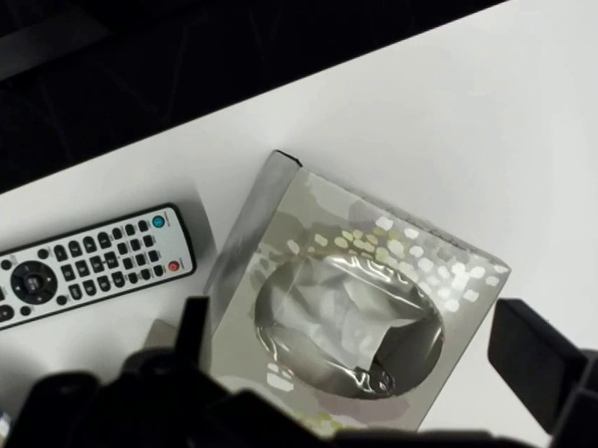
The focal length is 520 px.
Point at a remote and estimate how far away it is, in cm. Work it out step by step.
Pixel: (109, 260)
Opposite edges: (27, 245), (48, 315)
Apparent size = sqrt((48 - 27)^2 + (315 - 245)^2) = 73 px
True size ≈ 4.6 cm
Depth = focal length * true size / apparent size = 520 * 4.6 / 73 = 32.8 cm
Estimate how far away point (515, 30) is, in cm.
32.1
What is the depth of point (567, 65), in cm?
32.7
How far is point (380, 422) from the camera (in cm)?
22.9
